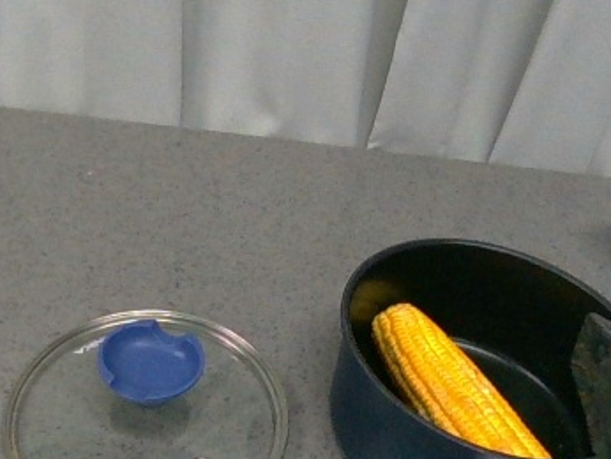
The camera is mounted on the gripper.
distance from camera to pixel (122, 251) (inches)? The z-distance from the camera to pixel (122, 251) is 21.6 in.
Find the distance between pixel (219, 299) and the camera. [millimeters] Pixel (219, 299) sits 519 mm from the camera.
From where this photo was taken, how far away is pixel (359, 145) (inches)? The camera sees pixel (359, 145) at a depth of 29.1 in.
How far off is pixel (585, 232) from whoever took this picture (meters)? Pixel (585, 232) is at a depth of 0.666 m.
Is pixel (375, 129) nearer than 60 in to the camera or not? Yes
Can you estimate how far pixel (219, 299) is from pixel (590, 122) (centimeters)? As the crow flies, pixel (590, 122) to pixel (219, 299) is 42.3 cm.
